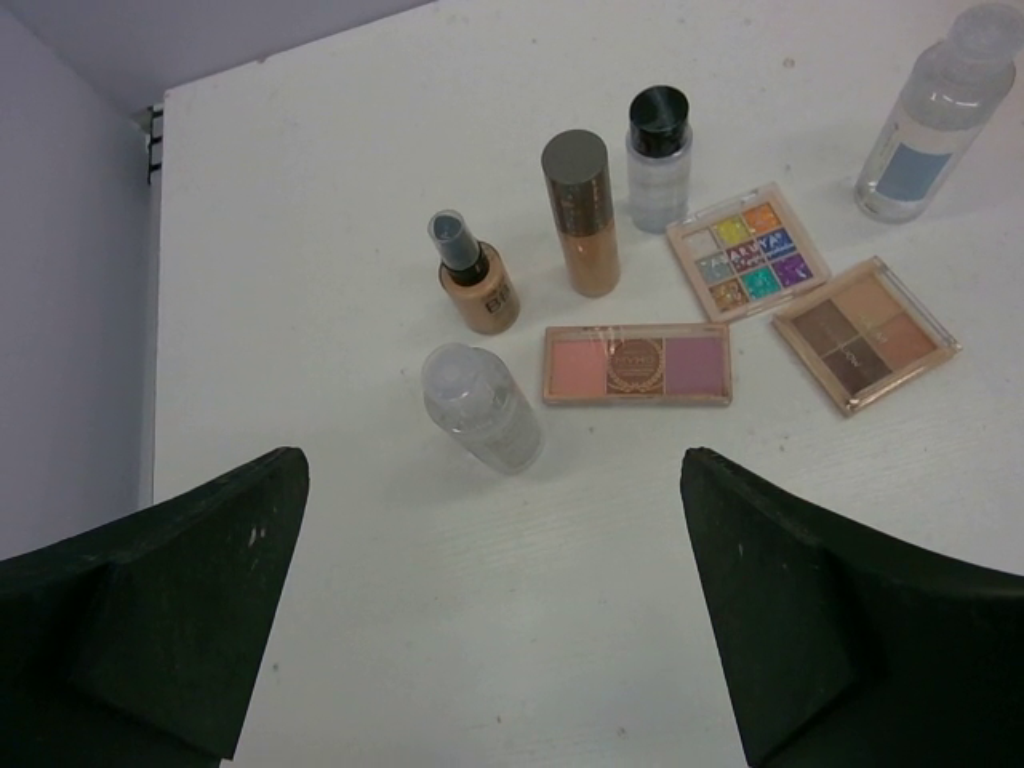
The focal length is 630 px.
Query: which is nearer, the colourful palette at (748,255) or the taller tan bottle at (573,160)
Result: Closer: the taller tan bottle
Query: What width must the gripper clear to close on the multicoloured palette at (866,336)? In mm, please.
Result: About 71 mm.
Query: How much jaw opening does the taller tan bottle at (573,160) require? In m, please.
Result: Probably around 0.03 m.
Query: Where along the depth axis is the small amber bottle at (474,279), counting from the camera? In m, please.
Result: The depth is 0.33 m.
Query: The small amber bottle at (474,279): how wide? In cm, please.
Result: I'd estimate 3 cm.
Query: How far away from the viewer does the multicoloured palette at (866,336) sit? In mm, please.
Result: Estimated at 335 mm.
